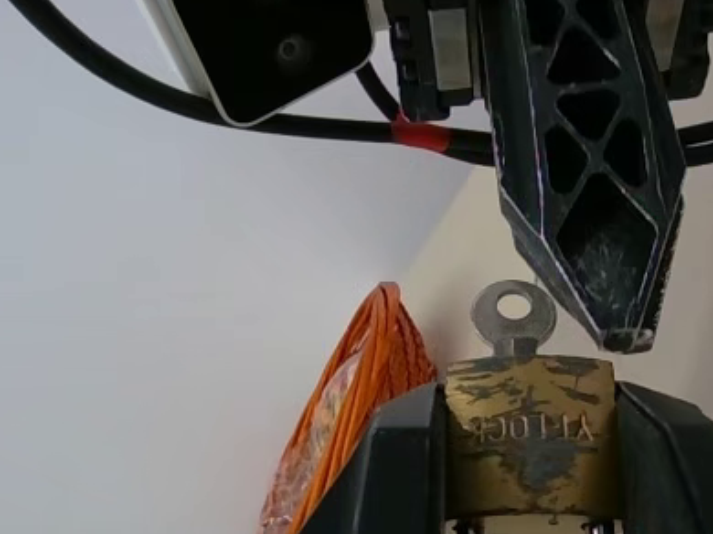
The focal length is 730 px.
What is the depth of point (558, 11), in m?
0.11
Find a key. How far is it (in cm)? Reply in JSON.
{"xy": [512, 317], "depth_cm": 10.7}
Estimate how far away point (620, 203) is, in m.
0.11
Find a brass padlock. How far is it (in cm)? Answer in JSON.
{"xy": [531, 447], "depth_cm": 9.1}
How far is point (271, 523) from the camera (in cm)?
61.5
